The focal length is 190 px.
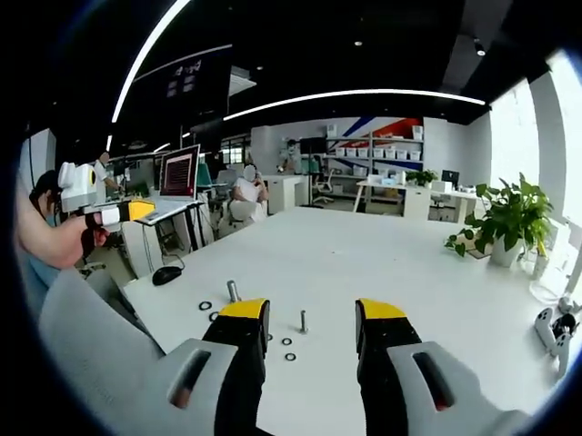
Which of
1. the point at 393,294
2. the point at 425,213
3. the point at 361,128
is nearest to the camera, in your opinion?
the point at 393,294

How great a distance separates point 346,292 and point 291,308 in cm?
15.2

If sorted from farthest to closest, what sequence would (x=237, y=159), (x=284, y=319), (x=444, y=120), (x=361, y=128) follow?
(x=237, y=159)
(x=361, y=128)
(x=444, y=120)
(x=284, y=319)

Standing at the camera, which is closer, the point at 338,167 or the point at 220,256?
the point at 220,256

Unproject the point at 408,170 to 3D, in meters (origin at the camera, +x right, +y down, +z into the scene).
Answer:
(3.014, -1.367, 5.009)

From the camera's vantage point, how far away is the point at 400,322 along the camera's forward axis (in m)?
0.073

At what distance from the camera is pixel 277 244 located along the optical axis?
774 mm

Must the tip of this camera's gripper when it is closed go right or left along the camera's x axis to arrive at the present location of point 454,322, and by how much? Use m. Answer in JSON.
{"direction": "right", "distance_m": 0.334}

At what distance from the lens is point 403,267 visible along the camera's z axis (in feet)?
1.859

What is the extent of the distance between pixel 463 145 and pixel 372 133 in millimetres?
2981

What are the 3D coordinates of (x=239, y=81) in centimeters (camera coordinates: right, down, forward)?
(-121.7, -244.7, 268.0)

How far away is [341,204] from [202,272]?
4738mm

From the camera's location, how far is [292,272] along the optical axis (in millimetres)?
574

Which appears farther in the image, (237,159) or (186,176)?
(237,159)

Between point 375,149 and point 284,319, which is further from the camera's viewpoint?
point 375,149

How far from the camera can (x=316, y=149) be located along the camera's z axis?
14.357 feet

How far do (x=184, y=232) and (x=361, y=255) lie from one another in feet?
7.298

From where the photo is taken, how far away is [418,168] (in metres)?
4.825

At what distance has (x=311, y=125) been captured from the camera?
619.0 centimetres

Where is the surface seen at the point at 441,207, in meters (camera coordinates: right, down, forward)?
(3.551, -0.234, 4.170)

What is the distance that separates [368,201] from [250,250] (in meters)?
4.936

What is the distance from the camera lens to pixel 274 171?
653.6cm

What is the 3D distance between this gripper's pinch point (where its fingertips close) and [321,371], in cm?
24.2

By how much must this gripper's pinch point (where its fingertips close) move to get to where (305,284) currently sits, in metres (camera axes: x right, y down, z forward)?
(-0.016, 0.135, 0.382)

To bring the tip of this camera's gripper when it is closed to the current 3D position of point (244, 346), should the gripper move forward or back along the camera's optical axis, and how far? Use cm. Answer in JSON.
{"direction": "back", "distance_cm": 6.7}

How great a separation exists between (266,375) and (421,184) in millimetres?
3782

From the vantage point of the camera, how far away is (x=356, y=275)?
546 mm
